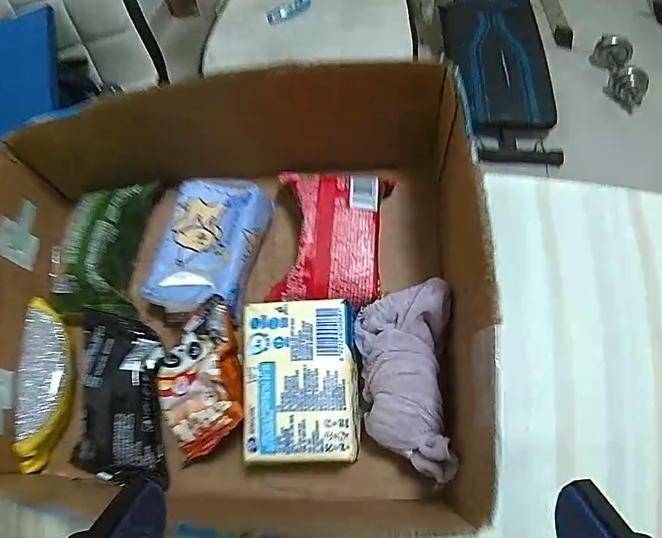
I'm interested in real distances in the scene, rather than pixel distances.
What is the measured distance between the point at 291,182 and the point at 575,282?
0.665 feet

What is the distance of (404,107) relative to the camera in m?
0.267

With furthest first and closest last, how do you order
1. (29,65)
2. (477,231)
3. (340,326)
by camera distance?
1. (29,65)
2. (340,326)
3. (477,231)

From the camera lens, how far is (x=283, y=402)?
25.7 cm

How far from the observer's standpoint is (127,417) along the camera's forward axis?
286 mm

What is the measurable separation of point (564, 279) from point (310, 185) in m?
0.180

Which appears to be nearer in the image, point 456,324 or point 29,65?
point 456,324

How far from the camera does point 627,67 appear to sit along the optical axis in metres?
1.144

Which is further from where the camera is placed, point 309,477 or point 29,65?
point 29,65

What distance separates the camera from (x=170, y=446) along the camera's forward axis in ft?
0.936

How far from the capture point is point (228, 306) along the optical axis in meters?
0.291

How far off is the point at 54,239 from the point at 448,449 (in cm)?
33.6

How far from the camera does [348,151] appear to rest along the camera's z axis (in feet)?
0.997

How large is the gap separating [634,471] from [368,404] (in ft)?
0.589

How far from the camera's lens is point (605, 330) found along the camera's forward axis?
10.70 inches

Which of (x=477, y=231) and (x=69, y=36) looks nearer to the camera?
(x=477, y=231)

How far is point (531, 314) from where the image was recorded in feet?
0.925

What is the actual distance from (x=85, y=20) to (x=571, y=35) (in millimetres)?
1397

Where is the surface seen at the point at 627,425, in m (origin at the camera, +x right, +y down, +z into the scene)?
(0.189, 0.093, 0.246)

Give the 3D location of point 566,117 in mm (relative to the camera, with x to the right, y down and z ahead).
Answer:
(650, -454, 1177)

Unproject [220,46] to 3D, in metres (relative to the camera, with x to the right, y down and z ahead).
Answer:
(-0.219, -0.446, 0.850)

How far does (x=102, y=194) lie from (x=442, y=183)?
9.81 inches

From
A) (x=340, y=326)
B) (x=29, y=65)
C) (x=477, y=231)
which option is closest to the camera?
(x=477, y=231)
